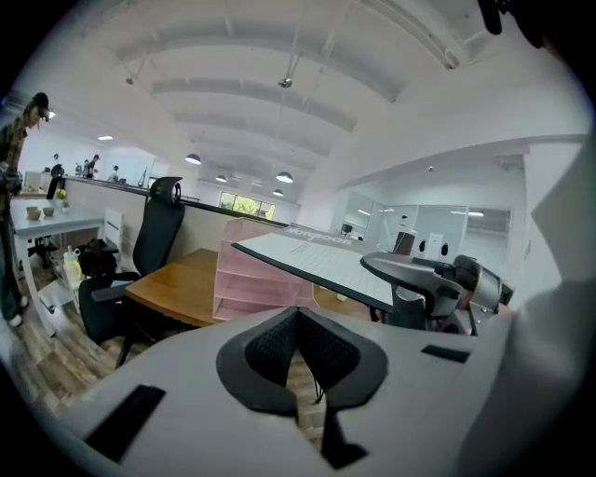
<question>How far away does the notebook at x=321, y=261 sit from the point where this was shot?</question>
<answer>0.6 feet</answer>
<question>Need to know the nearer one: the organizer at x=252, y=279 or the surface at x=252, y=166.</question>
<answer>the organizer at x=252, y=279</answer>
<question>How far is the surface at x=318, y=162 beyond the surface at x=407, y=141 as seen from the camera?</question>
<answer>10.5 feet</answer>
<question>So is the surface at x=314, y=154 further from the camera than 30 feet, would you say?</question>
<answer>no</answer>
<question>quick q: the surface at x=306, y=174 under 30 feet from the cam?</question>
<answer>yes</answer>
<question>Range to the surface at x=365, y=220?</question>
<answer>13.3 feet</answer>
